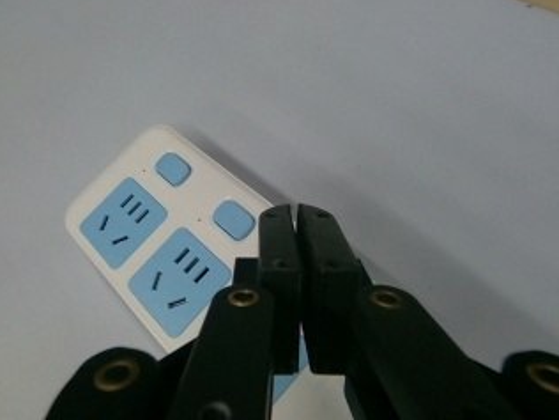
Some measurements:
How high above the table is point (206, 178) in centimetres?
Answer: 2.9
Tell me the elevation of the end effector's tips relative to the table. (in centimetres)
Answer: 6.3
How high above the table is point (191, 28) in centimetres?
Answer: 0.0
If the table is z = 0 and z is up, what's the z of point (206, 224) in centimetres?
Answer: 2.9
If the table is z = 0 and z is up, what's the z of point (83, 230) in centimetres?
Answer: 2.9
